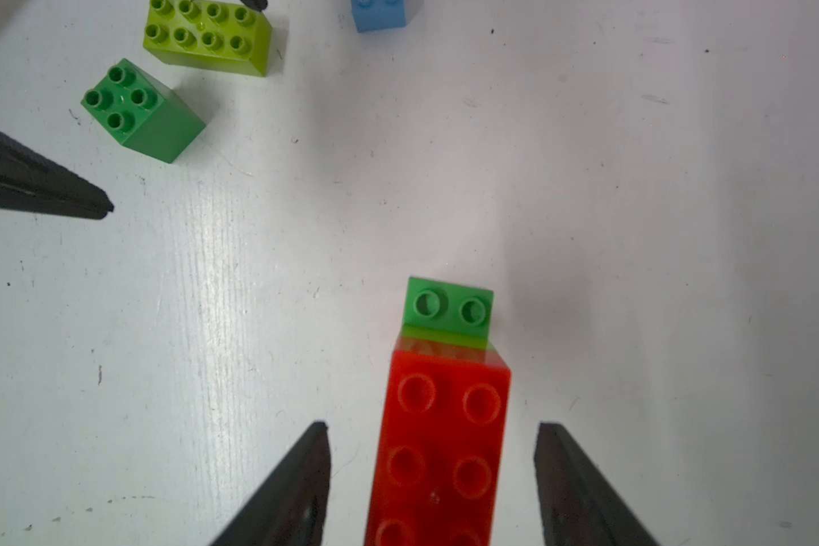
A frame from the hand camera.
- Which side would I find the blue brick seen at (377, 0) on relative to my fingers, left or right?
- Looks like left.
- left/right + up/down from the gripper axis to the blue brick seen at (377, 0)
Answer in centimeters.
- Shift 3.3cm left and 10.0cm up.
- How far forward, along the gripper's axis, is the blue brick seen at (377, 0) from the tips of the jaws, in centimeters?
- The blue brick seen at (377, 0): 19.6cm.
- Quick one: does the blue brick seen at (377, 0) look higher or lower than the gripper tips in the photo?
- The blue brick seen at (377, 0) is higher in the photo.
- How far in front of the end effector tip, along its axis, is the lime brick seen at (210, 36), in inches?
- Estimated 7.1in.
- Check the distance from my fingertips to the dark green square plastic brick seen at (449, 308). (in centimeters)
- roughly 5.0cm
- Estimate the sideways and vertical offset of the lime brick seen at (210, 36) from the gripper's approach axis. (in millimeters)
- Move the gripper 129mm left and 82mm up.
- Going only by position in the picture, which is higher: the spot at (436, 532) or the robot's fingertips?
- The robot's fingertips are higher in the picture.
